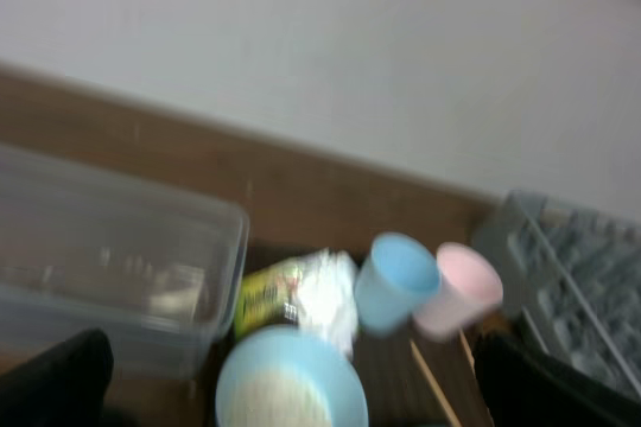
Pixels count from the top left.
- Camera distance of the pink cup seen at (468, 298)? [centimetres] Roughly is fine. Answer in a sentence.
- Measured from the camera, the pink cup seen at (468, 298) is 38 cm away.
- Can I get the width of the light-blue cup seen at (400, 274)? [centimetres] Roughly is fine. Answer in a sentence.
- Width-wise, the light-blue cup seen at (400, 274) comes in at 9 cm.
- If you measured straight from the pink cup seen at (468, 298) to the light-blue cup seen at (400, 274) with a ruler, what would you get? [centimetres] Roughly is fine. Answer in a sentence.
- The actual distance between the pink cup seen at (468, 298) and the light-blue cup seen at (400, 274) is close to 7 cm.
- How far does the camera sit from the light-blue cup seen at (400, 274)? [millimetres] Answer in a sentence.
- In this image, the depth of the light-blue cup seen at (400, 274) is roughly 413 mm.
